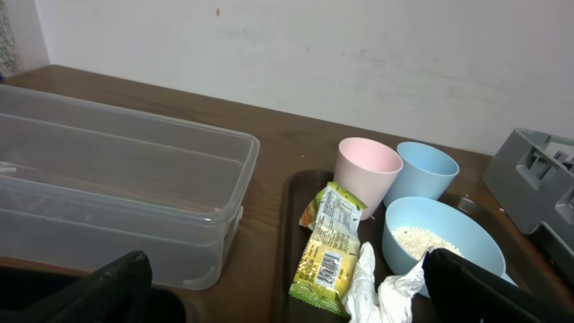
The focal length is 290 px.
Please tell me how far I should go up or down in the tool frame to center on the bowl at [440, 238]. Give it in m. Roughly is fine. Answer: 0.16 m down.
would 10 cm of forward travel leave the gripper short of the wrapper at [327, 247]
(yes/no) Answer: Yes.
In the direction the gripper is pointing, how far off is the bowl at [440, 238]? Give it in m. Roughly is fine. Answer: 0.20 m.
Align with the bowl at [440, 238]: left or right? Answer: Right.
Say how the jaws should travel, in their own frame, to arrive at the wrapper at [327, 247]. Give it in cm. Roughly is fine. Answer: 4 cm right, 12 cm down, 14 cm forward.
